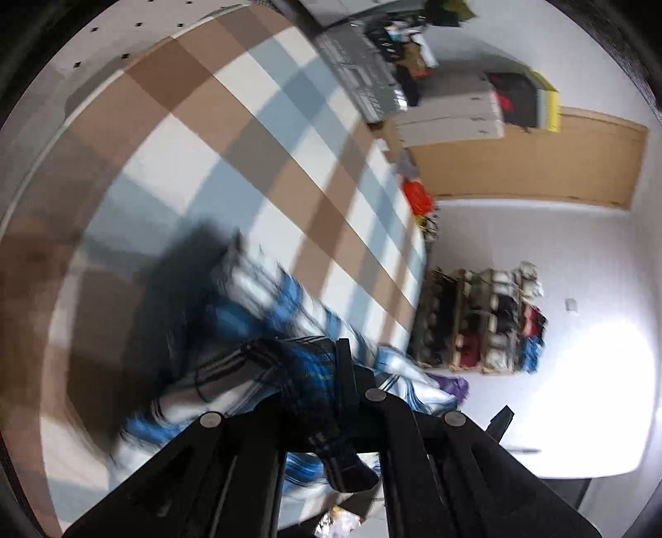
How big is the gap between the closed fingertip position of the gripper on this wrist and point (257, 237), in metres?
0.12

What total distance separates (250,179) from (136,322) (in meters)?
0.14

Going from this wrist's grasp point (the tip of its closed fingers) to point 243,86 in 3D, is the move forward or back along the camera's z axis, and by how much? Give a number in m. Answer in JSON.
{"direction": "forward", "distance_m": 0.032}

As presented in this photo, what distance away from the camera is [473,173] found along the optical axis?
1.69 meters

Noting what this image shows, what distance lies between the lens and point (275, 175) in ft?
0.70

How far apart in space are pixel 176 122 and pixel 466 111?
129.3 cm

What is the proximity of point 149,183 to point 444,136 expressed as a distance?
1.38 meters

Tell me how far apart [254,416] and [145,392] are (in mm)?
119

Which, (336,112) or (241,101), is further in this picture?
(336,112)

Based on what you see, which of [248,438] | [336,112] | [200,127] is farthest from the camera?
[336,112]

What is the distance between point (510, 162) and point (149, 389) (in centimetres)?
221.7

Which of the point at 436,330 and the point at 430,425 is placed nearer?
the point at 430,425

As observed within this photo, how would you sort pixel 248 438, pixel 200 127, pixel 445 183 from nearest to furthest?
pixel 248 438 < pixel 200 127 < pixel 445 183

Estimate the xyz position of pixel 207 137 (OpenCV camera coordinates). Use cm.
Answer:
(-9.3, -10.8, 14.9)

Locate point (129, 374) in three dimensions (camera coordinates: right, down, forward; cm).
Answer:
(-13.2, 5.9, 11.7)

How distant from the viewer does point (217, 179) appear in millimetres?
165

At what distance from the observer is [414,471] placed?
0.05 m

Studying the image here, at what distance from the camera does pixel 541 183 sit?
1467mm

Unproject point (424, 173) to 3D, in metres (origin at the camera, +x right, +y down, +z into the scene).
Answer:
(0.755, -0.905, 1.873)

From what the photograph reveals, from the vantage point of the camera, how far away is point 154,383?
0.436 feet

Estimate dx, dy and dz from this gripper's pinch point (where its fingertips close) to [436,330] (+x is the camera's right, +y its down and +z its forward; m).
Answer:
(0.599, 0.237, 1.251)

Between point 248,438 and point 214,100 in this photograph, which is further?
point 214,100

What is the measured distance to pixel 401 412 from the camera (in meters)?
0.07

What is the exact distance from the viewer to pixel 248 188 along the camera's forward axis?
192mm

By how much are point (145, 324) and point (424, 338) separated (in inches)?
56.99

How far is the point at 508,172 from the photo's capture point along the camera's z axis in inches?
60.30

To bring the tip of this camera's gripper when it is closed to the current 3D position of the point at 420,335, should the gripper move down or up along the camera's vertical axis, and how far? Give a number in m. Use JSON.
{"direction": "down", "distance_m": 0.267}
